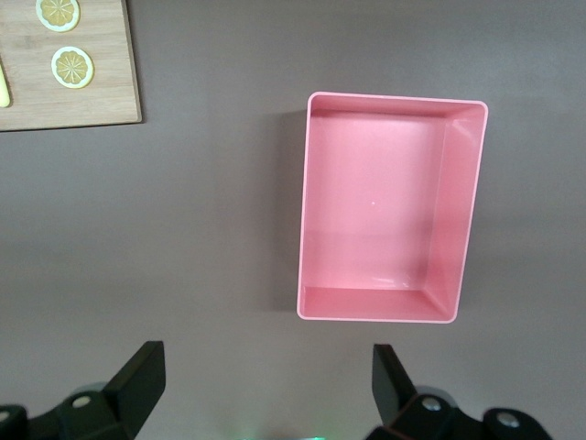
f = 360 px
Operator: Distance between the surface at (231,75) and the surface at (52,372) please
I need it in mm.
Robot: 616 mm
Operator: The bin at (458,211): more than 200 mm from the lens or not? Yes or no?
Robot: yes
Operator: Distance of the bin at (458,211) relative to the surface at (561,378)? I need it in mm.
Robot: 434 mm
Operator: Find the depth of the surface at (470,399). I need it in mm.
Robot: 672 mm
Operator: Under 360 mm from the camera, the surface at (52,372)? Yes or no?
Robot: no
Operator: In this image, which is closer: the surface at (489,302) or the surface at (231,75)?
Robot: the surface at (231,75)
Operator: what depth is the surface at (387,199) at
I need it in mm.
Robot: 587 mm
